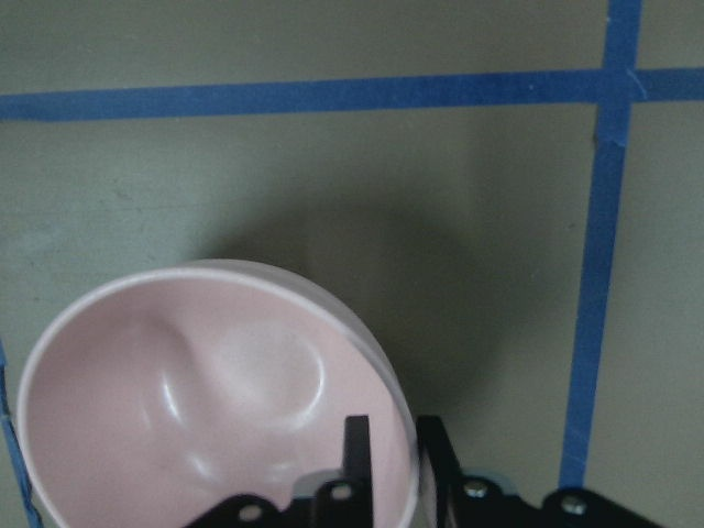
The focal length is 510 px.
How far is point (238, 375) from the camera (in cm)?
19.0
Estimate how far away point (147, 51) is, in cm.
17.0
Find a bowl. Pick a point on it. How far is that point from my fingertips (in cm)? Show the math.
Where the fingertips would meet: pixel (392, 449), depth ≈ 16.0 cm
Bowl: pixel (165, 385), depth ≈ 18.3 cm
Forward = object depth − fingertip depth = 18.3 − 16.0 = 2.3 cm
Right of the fingertips ≈ -8.0 cm
Down from the fingertips ≈ -1.5 cm
Total distance = √(forward² + right² + down²) = √(2.3² + (-8.0)² + (-1.5)²) = 8.5 cm
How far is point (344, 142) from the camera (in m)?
0.174
